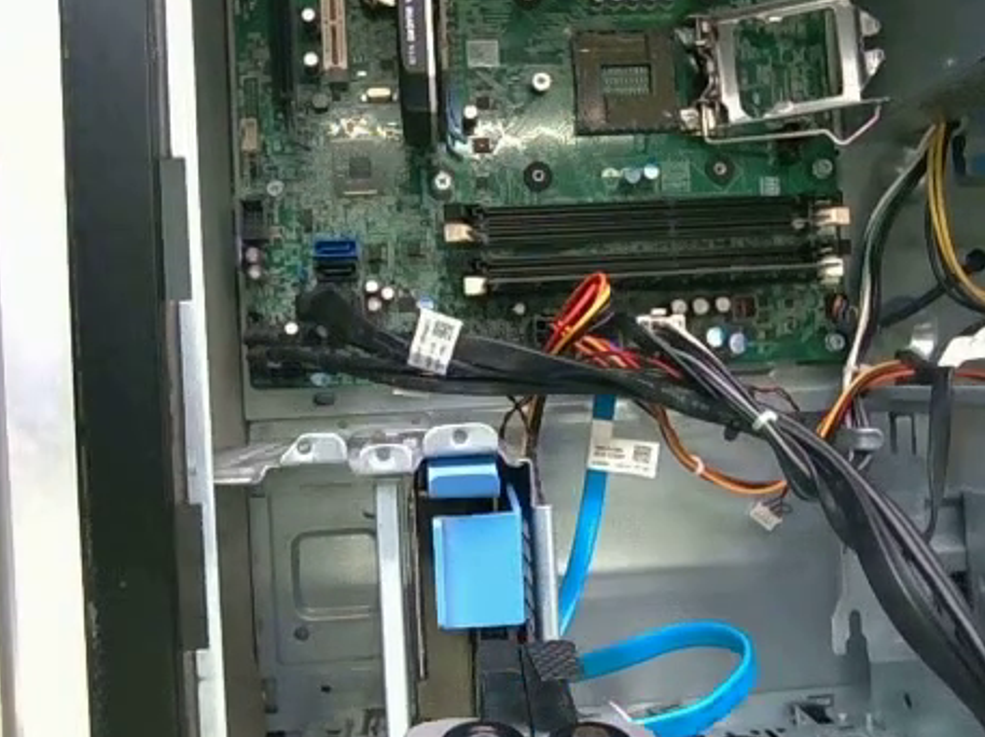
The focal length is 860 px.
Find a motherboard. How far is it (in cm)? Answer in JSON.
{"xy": [488, 78], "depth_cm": 34.5}
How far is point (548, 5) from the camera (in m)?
0.348
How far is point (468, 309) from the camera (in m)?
0.339
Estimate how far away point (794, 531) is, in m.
0.362
